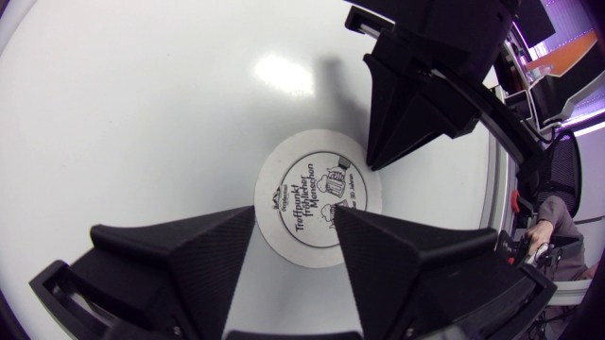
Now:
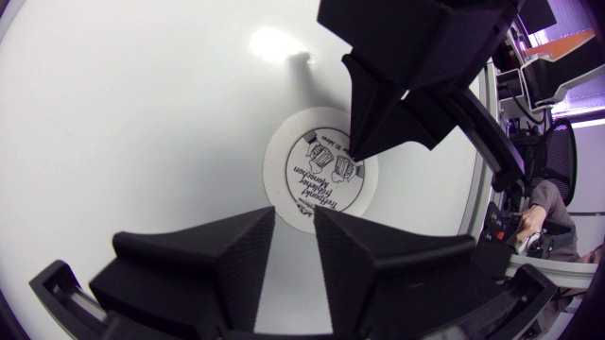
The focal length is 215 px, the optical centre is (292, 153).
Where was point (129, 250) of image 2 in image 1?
on the gripper
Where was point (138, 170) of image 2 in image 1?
[135, 212]
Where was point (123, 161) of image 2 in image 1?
[118, 201]
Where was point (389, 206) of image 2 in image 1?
hidden
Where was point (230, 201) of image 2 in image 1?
hidden
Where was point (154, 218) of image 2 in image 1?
hidden
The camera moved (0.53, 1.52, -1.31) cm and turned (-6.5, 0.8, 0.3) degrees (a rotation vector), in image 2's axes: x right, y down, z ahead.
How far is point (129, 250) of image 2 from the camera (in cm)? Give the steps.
Match in image 1: it moves with the camera, so can't triangulate
Depth ≈ 3.9 cm
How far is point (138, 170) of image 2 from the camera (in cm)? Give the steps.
Match in image 1: (135, 212)
Lens distortion: too large to triangulate
Depth ≈ 12.8 cm
